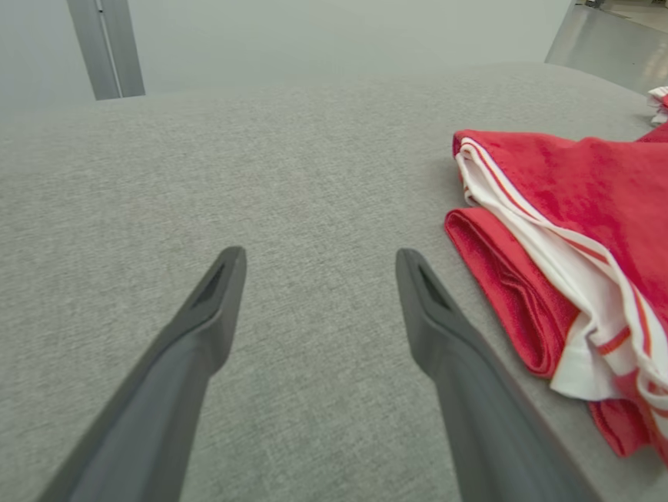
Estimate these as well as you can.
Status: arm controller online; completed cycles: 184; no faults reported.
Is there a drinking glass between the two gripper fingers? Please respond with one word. No
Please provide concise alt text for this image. Two gripper fingers above a grey surface with folded red and white fabric at the right.
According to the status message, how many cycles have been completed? 184 cycles
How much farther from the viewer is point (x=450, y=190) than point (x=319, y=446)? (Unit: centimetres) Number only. 10.7
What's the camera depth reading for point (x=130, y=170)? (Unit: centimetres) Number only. 20.6
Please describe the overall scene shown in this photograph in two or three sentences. The photograph looks across a grey, fabric-textured surface, with two dark gripper fingers extending into view from the bottom edge. Red fabric with white, red-striped trim lies bunched and folded on the right side. A pale panel stands behind the surface, with a grey vertical strip near the upper left.
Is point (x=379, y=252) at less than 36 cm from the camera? Yep.
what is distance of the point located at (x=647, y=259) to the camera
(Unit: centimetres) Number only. 17.2
